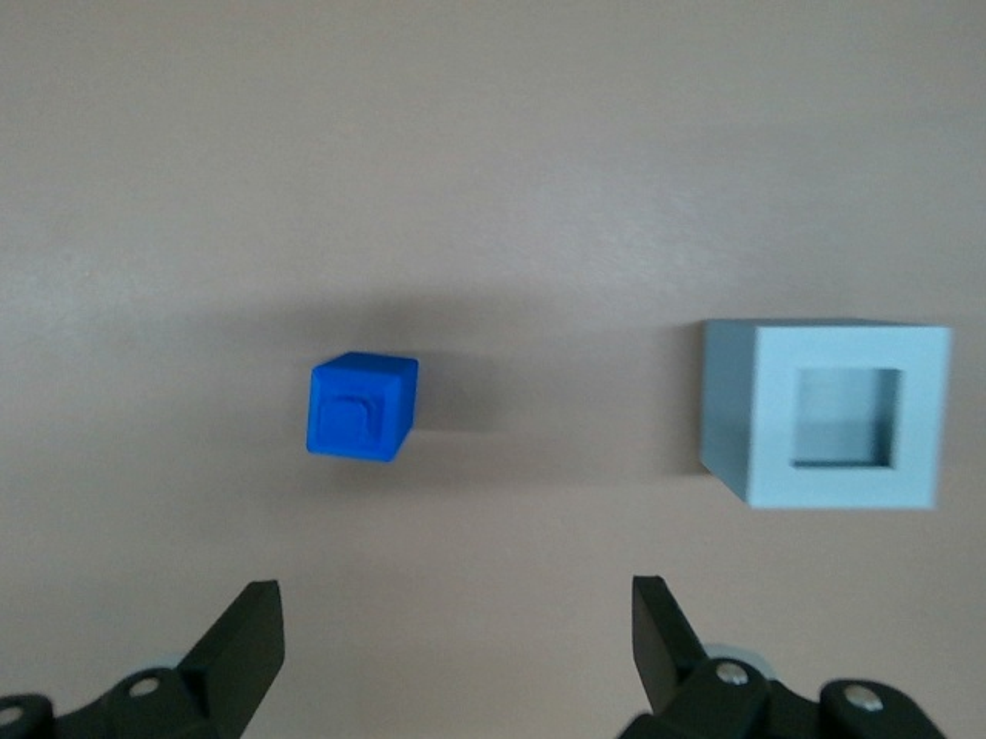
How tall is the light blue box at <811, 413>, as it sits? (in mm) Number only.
79
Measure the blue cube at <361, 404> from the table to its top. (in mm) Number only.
75
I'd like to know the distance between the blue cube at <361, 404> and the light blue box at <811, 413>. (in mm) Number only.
228
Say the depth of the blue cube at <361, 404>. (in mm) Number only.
298
